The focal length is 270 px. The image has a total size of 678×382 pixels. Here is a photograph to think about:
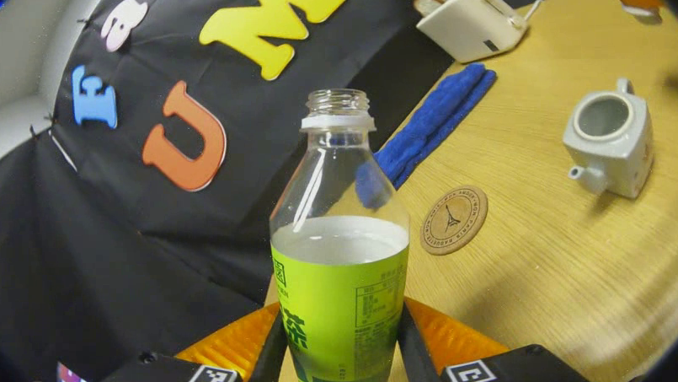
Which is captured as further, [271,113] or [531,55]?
[271,113]

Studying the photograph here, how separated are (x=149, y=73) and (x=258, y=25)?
15.10 inches

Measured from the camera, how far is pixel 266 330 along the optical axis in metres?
0.098

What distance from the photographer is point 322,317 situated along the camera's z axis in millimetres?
87

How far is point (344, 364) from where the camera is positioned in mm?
91

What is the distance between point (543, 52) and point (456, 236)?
0.359 meters

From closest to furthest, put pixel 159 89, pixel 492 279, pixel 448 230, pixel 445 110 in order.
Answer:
1. pixel 492 279
2. pixel 448 230
3. pixel 445 110
4. pixel 159 89

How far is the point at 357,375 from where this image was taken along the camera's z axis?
93 millimetres

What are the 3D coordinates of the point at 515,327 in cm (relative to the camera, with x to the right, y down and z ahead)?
(12.2, 10.6, 13.2)

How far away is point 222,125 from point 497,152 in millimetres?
614

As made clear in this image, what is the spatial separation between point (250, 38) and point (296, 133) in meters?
0.306

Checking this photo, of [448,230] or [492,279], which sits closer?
[492,279]

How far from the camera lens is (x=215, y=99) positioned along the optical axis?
1.987 ft

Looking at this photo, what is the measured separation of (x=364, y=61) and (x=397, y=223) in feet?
1.896

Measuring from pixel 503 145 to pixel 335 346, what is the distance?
11.69 inches

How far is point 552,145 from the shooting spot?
0.200 metres

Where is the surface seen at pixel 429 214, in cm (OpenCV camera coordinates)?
(11.0, 3.3, 31.5)

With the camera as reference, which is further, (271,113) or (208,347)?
(271,113)

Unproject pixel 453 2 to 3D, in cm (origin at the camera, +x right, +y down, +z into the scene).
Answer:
(19.5, -36.5, 31.8)

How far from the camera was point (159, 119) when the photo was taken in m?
0.631

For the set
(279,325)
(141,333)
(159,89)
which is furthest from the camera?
(159,89)

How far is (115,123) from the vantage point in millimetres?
621

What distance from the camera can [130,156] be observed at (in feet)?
2.182
